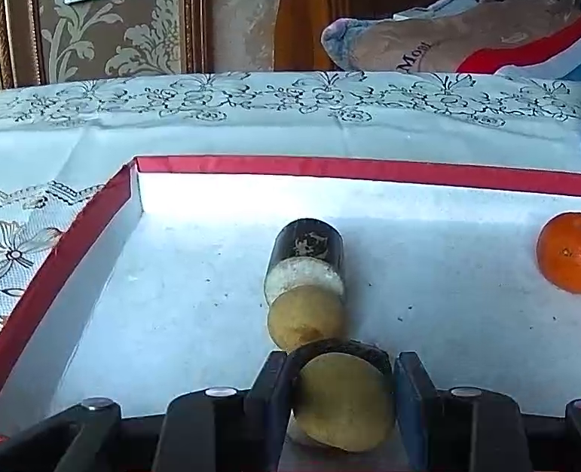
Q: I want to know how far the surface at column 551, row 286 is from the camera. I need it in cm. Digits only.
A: 26.3
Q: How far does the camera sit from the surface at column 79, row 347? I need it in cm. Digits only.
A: 22.9
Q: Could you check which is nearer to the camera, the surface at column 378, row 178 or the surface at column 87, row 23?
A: surface at column 378, row 178
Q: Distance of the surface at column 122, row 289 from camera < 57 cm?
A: yes
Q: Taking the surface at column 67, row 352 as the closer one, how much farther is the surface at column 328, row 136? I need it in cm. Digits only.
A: 20.3
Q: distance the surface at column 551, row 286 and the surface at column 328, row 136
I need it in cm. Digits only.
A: 21.8
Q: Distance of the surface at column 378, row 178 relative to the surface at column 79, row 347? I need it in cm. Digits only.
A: 18.1
